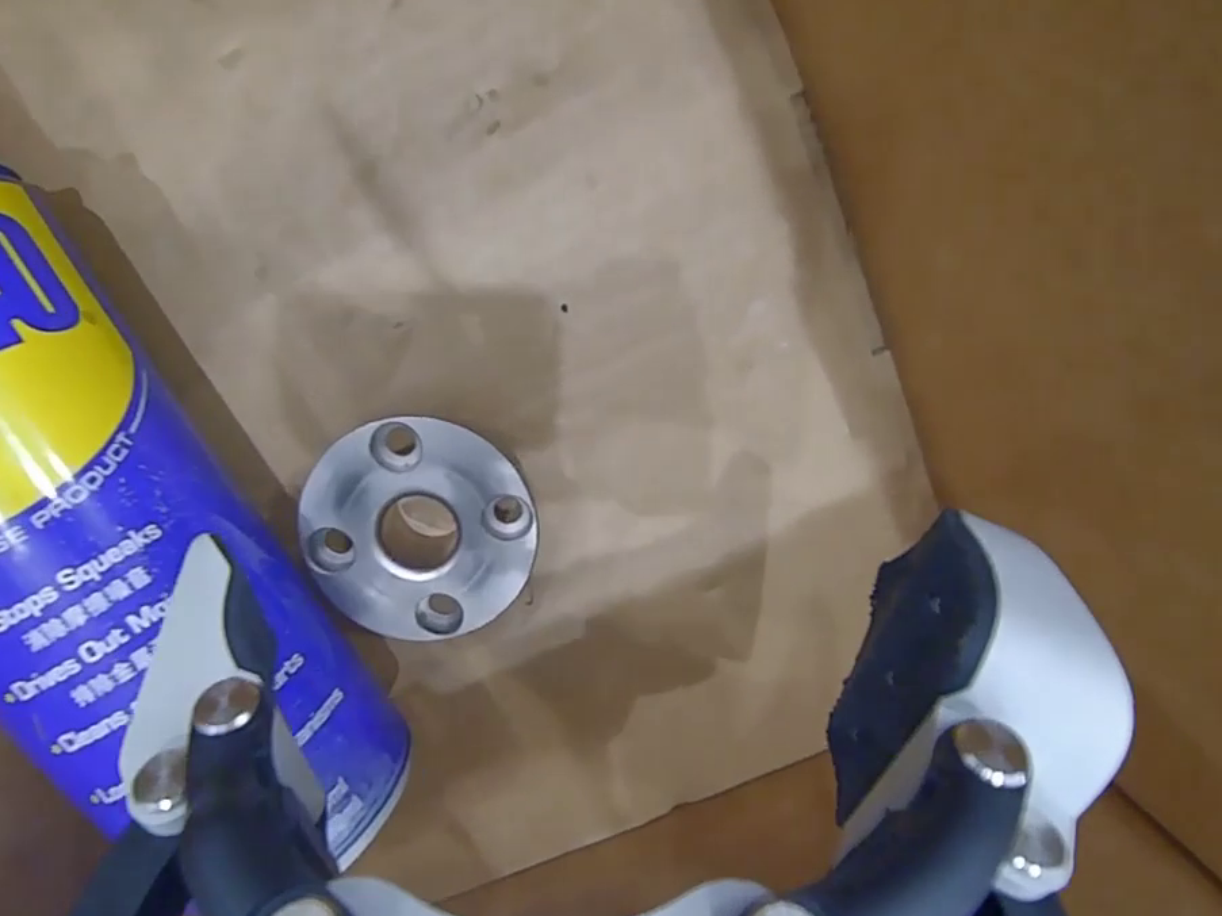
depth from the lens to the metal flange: 15 centimeters.
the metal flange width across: 5 centimeters.
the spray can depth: 10 centimeters.
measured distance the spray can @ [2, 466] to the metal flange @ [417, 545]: 8 centimeters.
